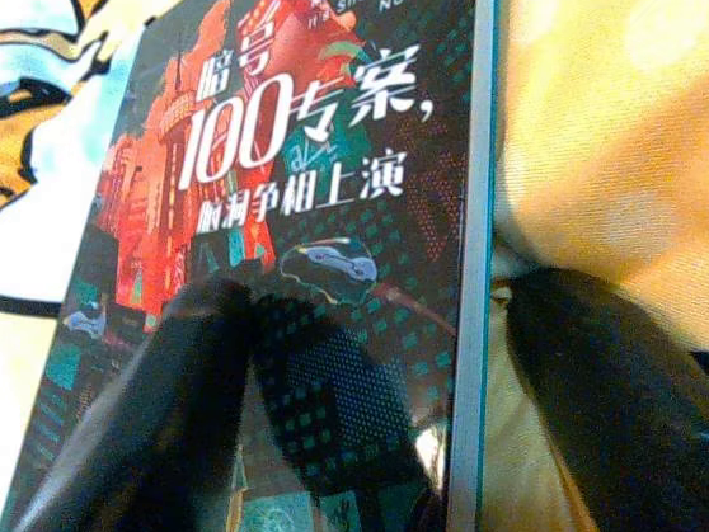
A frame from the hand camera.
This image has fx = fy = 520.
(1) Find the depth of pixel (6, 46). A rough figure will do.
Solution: It's 26 cm away.
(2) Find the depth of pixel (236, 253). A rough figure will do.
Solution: It's 11 cm away.
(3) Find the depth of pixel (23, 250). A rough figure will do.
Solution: It's 18 cm away.
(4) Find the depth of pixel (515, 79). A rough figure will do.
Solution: It's 9 cm away.
